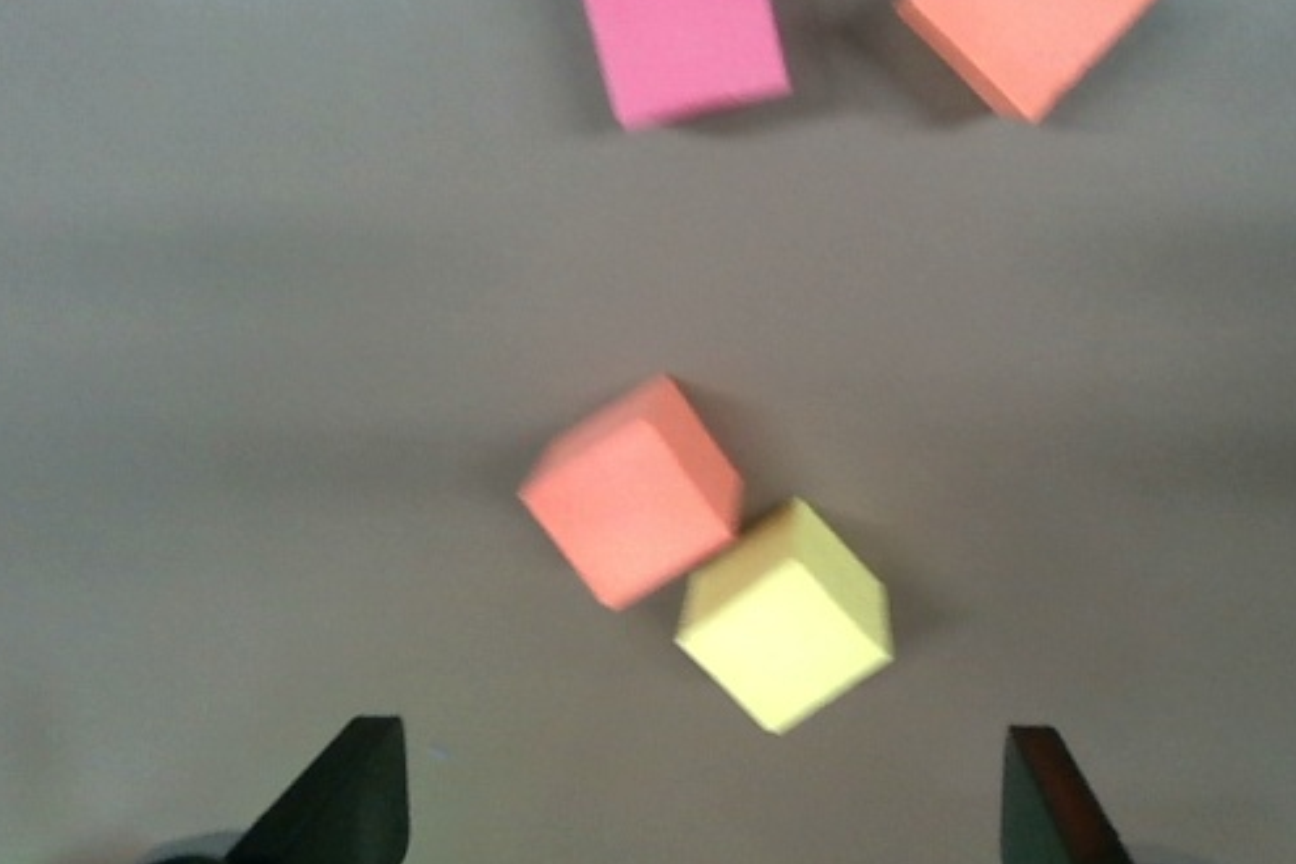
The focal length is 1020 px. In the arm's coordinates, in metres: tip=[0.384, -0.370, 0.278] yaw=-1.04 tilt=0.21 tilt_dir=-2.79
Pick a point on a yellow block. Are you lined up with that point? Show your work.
Yellow block: pixel (784, 616)
Going straight down, the gripper lands at: (770, 341)
Gap right in the image ~ 0.005 m
Gap up in the image ~ -0.099 m
Image right, in the arm's axes = (cos(yaw), sin(yaw)) = (cos(-1.04), sin(-1.04)) = (0.506, -0.862)
Image up, in the arm's axes = (-sin(yaw), cos(yaw)) = (0.862, 0.506)
Move = gap right * image right + gap up * image up = 0.005 * (0.506, -0.862) + (-0.099) * (0.862, 0.506) = (-0.083, -0.054) m
Target = tip + move = (0.384, -0.370) + (-0.083, -0.054) = (0.301, -0.424) m
Length of the move = sqrt((-0.083)**2 + (-0.054)**2) = 0.099 m
Lined up (within 0.02 m)? 0.099 >= 0.02, so no
